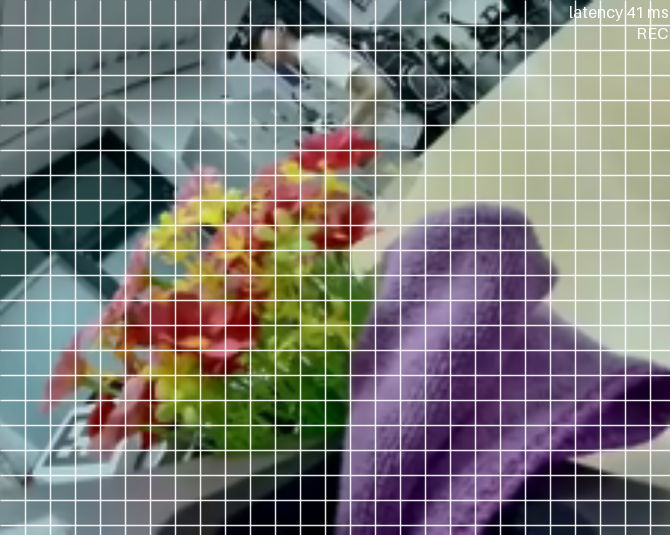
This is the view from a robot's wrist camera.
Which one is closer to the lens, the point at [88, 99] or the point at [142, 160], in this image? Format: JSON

{"result": "point at [88, 99]"}

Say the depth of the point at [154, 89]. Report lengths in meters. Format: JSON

{"result_m": 2.69}

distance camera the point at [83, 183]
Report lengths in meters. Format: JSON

{"result_m": 2.44}

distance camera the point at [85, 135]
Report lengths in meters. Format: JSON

{"result_m": 2.38}

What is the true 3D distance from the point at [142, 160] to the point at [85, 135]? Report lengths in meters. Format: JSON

{"result_m": 0.50}

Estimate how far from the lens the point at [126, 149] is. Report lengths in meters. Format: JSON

{"result_m": 2.65}

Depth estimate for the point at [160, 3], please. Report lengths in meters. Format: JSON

{"result_m": 2.31}

